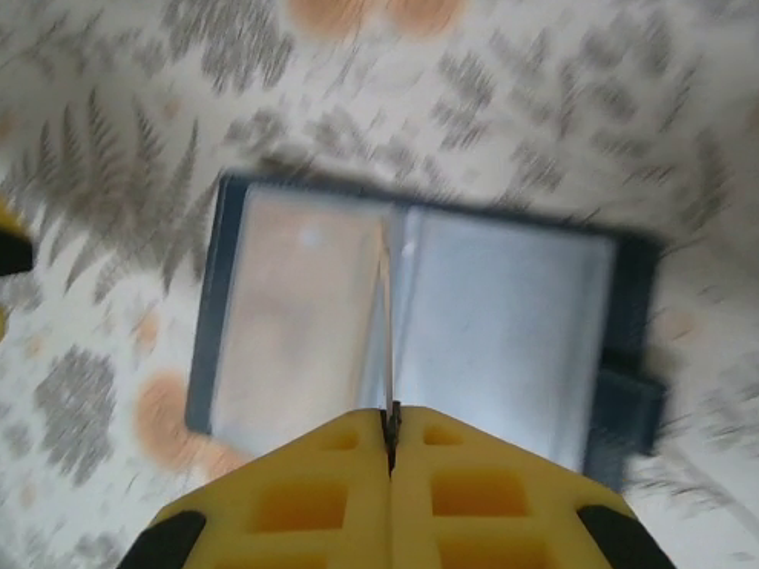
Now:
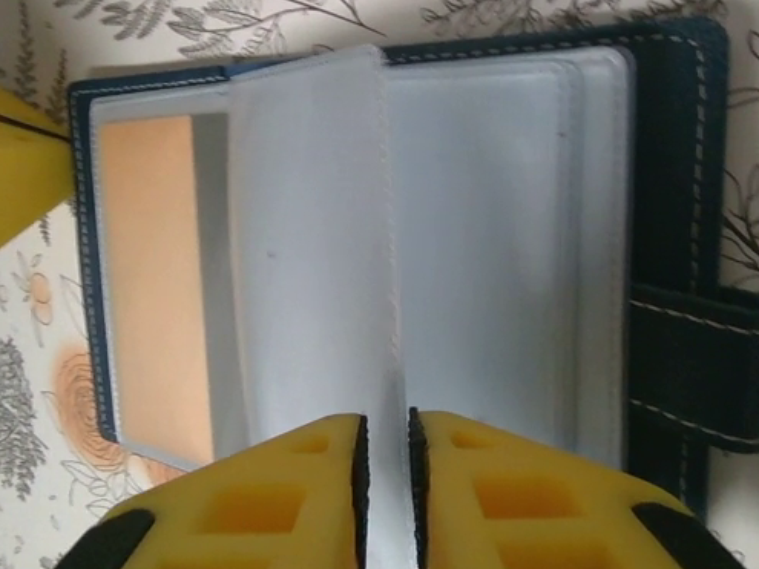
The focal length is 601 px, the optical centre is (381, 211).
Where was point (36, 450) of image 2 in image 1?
[106, 445]
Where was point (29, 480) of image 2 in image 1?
[91, 469]
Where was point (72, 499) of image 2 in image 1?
[129, 490]
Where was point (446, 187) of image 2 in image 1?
[481, 328]
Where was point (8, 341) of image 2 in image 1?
[105, 357]
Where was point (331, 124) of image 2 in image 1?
[418, 276]
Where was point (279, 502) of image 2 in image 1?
on the gripper
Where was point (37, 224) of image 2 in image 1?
[162, 278]
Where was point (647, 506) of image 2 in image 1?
on the gripper
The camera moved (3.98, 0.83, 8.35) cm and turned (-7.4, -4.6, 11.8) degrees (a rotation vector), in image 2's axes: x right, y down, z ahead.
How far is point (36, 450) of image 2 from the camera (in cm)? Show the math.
Same point in image 1: (106, 445)
Lens distortion: small
Corrected for the turn = (106, 445) rotated by (7.4, 4.6, -11.8) degrees = (214, 397)
Parallax in x = 214 - 36 = 178 px
Pixels from centre = 214 - 381 = -167 px
Depth = (focal length * move right - pixels from centre * move ahead) / parallax = (601 * 3.98 - (-167) * 8.35) / 178 = (2391.98 - (-1394.45)) / 178 = 3786.43 / 178 = 21.3 cm
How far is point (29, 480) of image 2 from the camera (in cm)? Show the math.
Same point in image 1: (91, 469)
Lens distortion: small
Corrected for the turn = (91, 469) rotated by (7.4, 4.6, -11.8) degrees = (206, 420)
Parallax in x = 206 - 29 = 177 px
Pixels from centre = 206 - 381 = -175 px
Depth = (focal length * move right - pixels from centre * move ahead) / parallax = (601 * 3.98 - (-175) * 8.35) / 177 = (2391.98 - (-1461.25)) / 177 = 3853.23 / 177 = 21.8 cm
